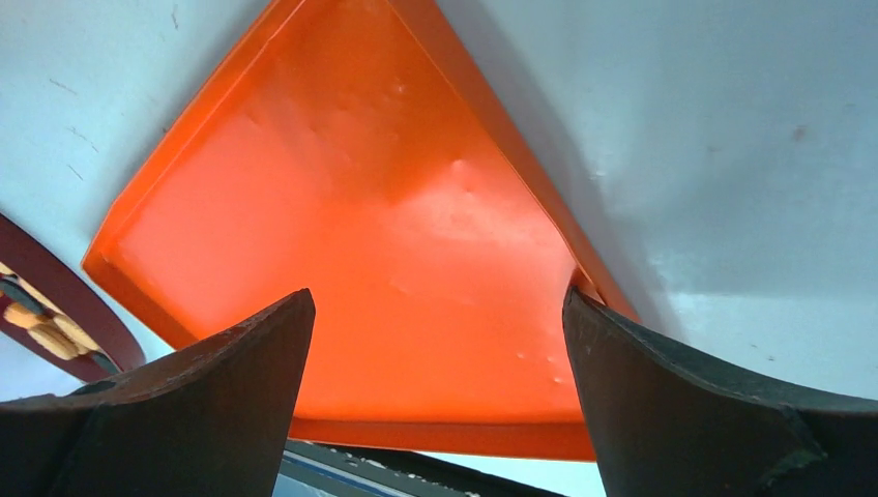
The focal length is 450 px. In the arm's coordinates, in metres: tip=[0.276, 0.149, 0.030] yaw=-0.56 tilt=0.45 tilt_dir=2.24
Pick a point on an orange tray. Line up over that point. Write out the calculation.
Orange tray: pixel (327, 181)
Where the gripper would land: (459, 263)
Gap right in the picture ≈ -0.053 m
Gap up in the picture ≈ 0.020 m
Picture right, in the arm's axes = (cos(yaw), sin(yaw)) = (cos(-0.56), sin(-0.56)) = (0.847, -0.531)
Picture up, in the arm's axes = (-sin(yaw), cos(yaw)) = (0.531, 0.847)
Move = gap right · picture right + gap up · picture up = -0.053 · (0.847, -0.531) + 0.020 · (0.531, 0.847) = (-0.034, 0.045) m
Goal = tip + move = (0.276, 0.149) + (-0.034, 0.045) = (0.242, 0.194) m
Distance to move = √((-0.034)² + 0.045²) = 0.056 m
Already lined up (within 0.02 m)? 0.056 ≥ 0.02, so no
